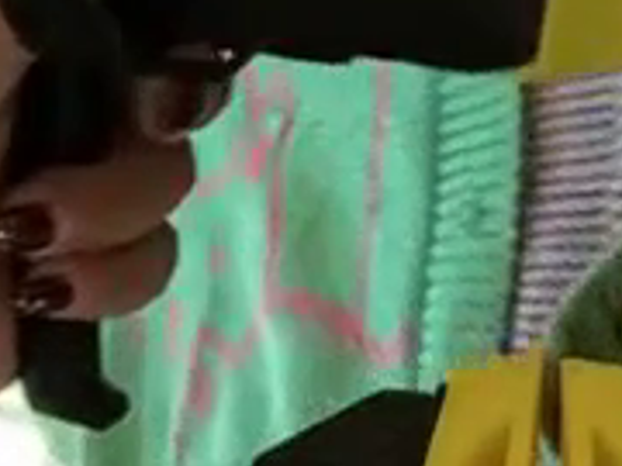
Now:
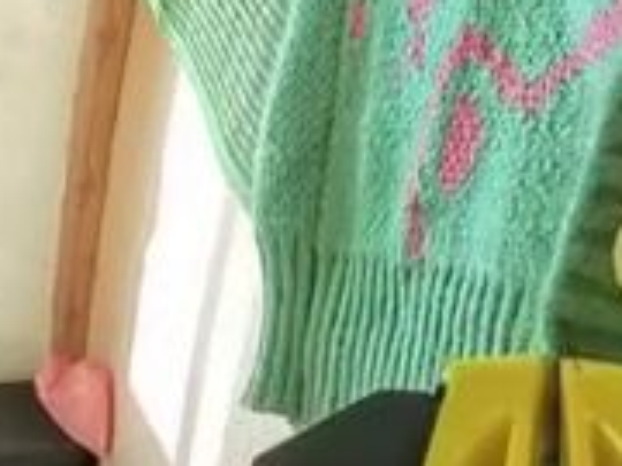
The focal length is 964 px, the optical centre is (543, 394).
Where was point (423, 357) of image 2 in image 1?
out of view
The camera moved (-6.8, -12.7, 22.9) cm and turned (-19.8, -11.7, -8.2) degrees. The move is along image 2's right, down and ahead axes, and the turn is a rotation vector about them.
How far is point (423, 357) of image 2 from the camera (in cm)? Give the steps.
In image 1: out of view, so can't triangulate
Estimated depth ≈ 36.8 cm
